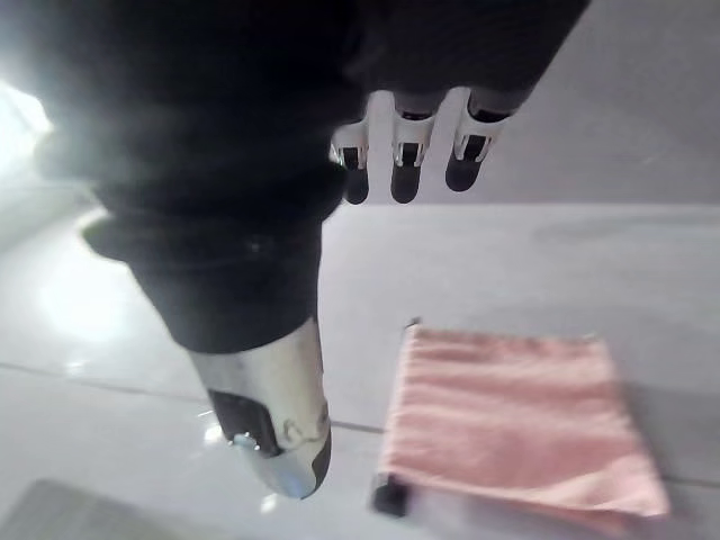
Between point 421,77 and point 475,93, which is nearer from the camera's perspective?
point 421,77

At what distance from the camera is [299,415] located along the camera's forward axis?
74 mm

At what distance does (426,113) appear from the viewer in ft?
0.356

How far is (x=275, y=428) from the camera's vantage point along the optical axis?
0.071 metres

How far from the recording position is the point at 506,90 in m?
0.070

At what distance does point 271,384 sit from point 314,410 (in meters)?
0.015

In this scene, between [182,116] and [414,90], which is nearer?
[182,116]

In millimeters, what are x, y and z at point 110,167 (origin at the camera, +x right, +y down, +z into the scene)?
(-32, -15, 46)

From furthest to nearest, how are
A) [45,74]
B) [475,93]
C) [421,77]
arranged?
[475,93]
[421,77]
[45,74]

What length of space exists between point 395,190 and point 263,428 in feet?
0.472

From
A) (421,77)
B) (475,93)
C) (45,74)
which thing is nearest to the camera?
(45,74)

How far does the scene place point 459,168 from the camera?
0.159 meters

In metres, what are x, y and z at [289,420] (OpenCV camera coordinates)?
(-0.013, 0.030, 0.072)

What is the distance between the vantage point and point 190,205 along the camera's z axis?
0.165 feet

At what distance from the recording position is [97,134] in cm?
4.3

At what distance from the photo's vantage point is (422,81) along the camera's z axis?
2.42 inches

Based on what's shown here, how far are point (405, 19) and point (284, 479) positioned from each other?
9.1 cm

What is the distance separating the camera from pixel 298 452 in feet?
0.252

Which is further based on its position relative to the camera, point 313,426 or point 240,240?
point 313,426

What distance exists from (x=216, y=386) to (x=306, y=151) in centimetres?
4.8

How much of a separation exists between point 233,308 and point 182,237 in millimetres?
15

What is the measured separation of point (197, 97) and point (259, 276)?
0.028 metres

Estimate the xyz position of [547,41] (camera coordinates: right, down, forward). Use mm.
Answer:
(32, -39, 55)
